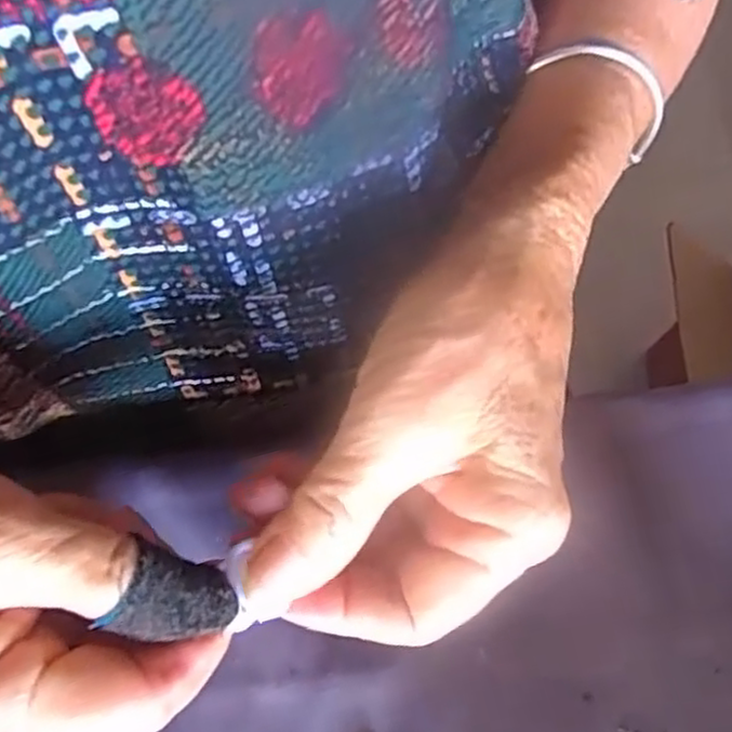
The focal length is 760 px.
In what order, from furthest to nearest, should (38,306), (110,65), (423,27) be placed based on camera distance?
1. (38,306)
2. (423,27)
3. (110,65)

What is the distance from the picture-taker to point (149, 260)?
0.223 metres

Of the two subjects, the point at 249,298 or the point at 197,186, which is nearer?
the point at 197,186

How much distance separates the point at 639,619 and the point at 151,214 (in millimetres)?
191

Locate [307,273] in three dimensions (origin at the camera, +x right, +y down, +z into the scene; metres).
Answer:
(-0.017, -0.025, 0.225)

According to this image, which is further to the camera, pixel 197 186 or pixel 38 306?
pixel 38 306

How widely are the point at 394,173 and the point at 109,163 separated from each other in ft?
0.238

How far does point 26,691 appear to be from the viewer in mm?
158

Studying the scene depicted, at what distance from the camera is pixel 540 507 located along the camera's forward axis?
182 millimetres

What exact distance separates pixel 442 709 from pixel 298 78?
0.182 meters

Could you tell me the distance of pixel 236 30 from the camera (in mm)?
173

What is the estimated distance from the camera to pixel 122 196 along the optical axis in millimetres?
202

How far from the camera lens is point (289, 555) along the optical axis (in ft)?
0.588

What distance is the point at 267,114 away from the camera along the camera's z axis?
0.188 m

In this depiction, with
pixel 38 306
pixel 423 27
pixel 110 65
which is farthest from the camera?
pixel 38 306

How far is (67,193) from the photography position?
0.198 metres

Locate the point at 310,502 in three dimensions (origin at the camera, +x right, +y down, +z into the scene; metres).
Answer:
(-0.013, 0.034, 0.181)

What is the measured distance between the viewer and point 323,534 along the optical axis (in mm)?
178

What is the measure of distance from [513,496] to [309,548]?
5.1cm

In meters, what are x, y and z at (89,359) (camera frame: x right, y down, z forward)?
(-0.090, -0.001, 0.249)

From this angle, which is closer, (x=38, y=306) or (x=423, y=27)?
(x=423, y=27)

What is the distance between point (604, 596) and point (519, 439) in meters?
0.090

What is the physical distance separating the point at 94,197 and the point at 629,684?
0.693 ft
